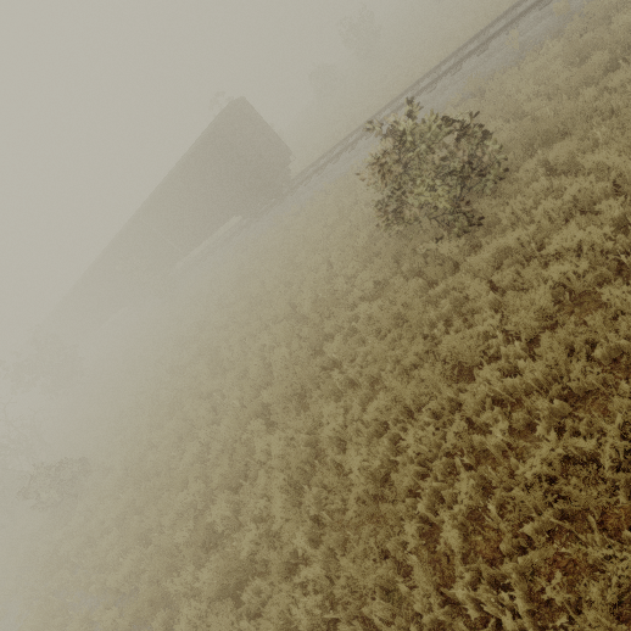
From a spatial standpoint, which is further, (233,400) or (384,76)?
(384,76)

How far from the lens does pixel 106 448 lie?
1611cm

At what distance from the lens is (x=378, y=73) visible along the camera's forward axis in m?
27.9

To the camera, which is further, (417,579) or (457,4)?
(457,4)

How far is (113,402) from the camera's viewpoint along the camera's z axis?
21163 millimetres

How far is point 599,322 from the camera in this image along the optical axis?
4.77m

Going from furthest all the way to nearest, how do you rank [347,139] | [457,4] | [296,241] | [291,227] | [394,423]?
[457,4]
[347,139]
[291,227]
[296,241]
[394,423]

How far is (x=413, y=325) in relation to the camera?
7.49 meters

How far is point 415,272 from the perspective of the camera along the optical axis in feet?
30.7

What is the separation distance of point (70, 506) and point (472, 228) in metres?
17.1

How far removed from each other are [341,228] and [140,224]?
57.2ft

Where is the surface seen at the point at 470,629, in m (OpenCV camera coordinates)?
(1.72, 3.48, 4.17)

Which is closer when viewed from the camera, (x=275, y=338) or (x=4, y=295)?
(x=275, y=338)

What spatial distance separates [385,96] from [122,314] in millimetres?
32558

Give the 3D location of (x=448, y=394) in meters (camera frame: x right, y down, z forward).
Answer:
(2.05, 1.22, 5.88)

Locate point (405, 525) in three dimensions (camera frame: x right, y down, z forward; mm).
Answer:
(1221, 2865, 5190)

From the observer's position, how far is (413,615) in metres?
4.67

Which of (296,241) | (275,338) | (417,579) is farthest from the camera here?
(296,241)

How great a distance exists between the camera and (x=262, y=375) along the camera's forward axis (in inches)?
443

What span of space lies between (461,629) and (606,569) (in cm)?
176

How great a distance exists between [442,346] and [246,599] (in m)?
5.22

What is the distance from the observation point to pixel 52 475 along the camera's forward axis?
1597 cm

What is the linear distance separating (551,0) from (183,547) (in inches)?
721
